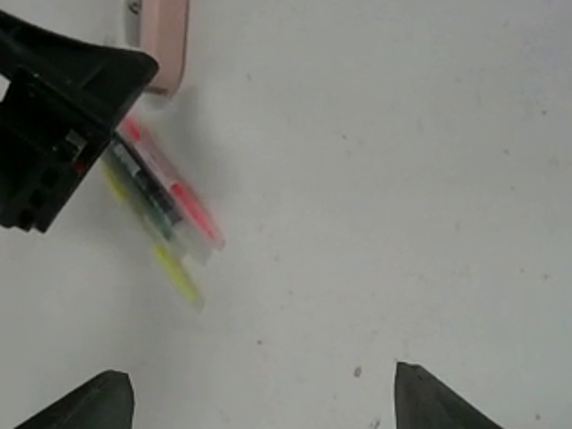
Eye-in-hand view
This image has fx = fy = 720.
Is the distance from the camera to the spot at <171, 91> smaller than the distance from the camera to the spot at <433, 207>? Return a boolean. false
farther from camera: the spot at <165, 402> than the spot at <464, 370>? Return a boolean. true
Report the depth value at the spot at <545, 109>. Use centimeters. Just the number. 28.4
